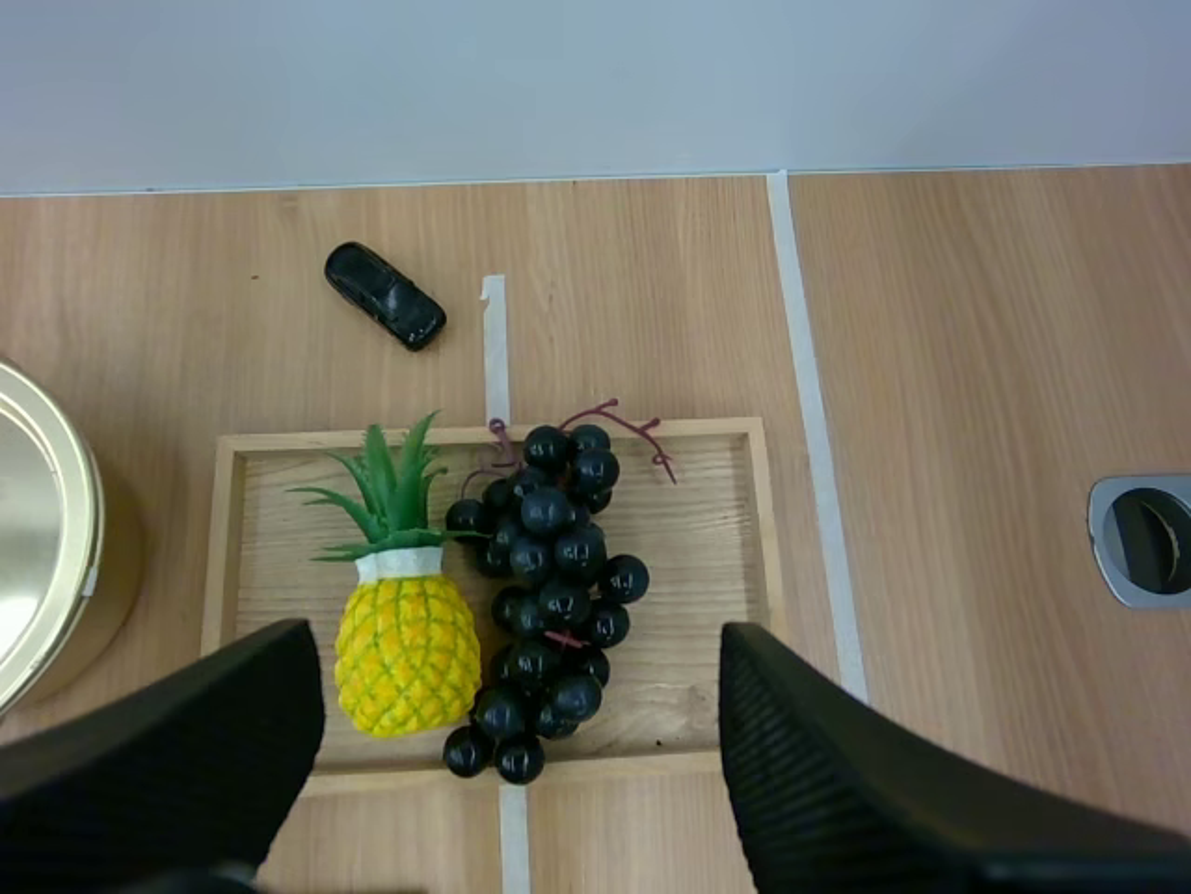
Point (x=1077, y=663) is 0.0 cm above the table.
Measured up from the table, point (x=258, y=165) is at 1.8 cm.
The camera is 35.8 cm above the table.
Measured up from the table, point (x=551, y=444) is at 5.0 cm.
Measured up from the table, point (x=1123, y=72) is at 7.1 cm.
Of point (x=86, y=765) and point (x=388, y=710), point (x=86, y=765) is higher.
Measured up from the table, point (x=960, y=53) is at 8.6 cm.
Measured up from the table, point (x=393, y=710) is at 6.3 cm.
